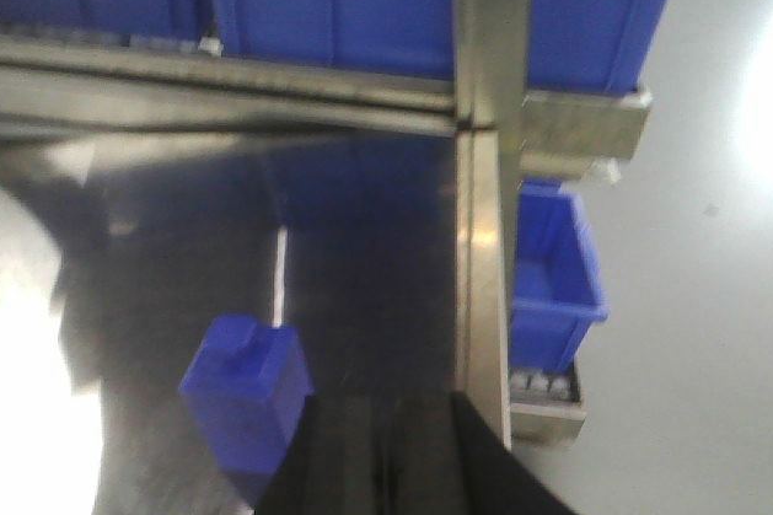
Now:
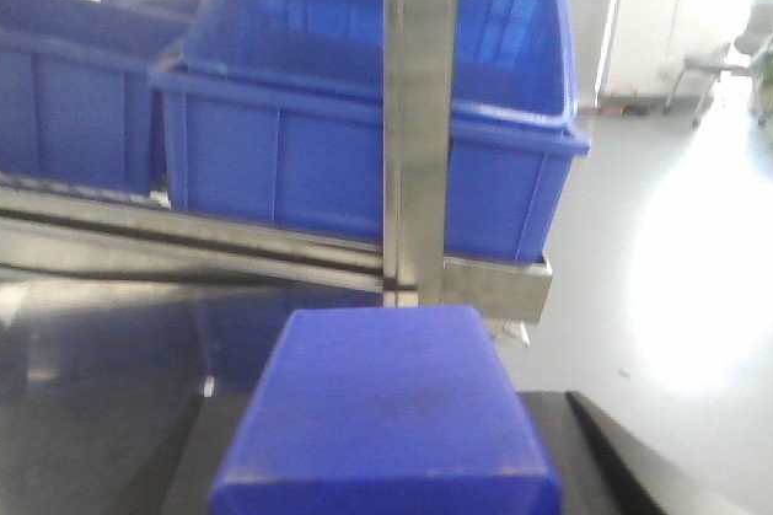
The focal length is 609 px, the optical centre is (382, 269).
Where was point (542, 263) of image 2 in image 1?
[637, 94]
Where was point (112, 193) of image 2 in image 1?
[162, 41]
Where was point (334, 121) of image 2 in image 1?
out of view
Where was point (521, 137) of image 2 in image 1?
out of view
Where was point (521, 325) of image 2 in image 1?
[611, 162]
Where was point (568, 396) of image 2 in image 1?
on the gripper
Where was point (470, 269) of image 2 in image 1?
[553, 106]
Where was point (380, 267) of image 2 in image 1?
[452, 108]
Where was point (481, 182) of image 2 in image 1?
out of view
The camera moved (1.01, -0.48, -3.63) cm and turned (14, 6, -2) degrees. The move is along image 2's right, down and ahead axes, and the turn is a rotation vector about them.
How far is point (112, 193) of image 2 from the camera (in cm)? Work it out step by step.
Same point in image 1: (162, 41)
Lens distortion: small
Without the rotation = (162, 41) rotated by (-14, -6, 2) degrees = (108, 185)
Parallax in y = 185 - 193 = -8 px, too small to triangulate
Depth ≈ 79.9 cm
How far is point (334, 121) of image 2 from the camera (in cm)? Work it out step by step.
Same point in image 1: out of view, so can't triangulate
Depth ≈ 66.7 cm
